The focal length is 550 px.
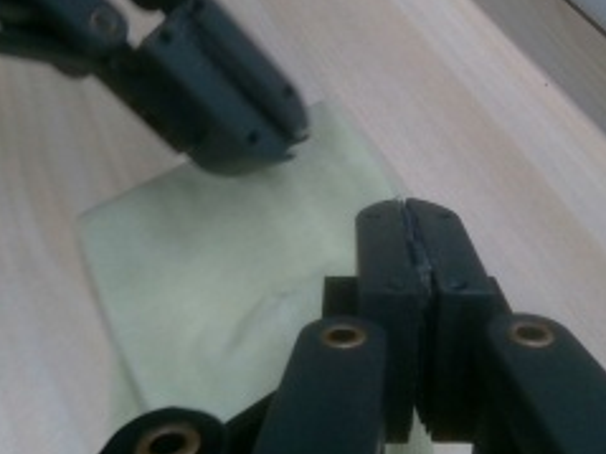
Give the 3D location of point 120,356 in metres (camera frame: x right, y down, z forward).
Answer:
(-0.047, 0.034, 0.150)

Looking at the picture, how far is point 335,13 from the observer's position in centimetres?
20.4

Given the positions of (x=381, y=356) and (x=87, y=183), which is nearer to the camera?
(x=381, y=356)

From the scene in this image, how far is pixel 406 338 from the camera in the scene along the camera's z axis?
72mm

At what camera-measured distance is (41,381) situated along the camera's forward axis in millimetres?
149

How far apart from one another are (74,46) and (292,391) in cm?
8.2

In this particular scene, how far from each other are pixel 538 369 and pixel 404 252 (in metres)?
0.026

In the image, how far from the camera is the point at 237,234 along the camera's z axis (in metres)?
0.164

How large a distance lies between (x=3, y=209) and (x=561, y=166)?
17.2 cm

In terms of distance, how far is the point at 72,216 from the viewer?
171 millimetres

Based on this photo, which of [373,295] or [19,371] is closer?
[373,295]

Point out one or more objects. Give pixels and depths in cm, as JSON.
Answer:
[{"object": "cloth", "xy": [196, 272], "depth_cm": 16.0}]

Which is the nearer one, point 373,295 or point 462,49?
point 373,295

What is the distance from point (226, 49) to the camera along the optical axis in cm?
12.9

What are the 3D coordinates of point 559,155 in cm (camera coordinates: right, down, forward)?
(8.2, -2.3, 16.9)

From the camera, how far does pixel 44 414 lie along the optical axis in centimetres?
14.5

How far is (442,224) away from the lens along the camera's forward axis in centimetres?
8.6

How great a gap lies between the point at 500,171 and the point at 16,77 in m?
0.167
